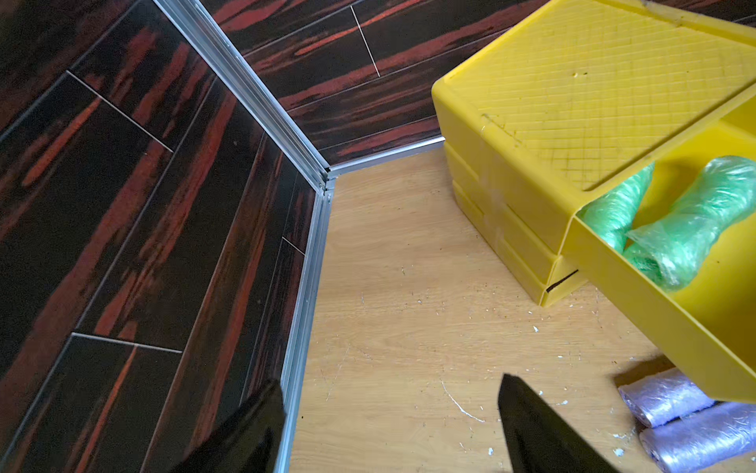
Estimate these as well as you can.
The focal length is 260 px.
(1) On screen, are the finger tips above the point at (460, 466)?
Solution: Yes
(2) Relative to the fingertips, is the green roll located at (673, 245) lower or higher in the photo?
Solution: Higher
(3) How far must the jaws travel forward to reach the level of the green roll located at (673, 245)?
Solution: Approximately 9.7 cm
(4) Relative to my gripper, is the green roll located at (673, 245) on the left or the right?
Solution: Right
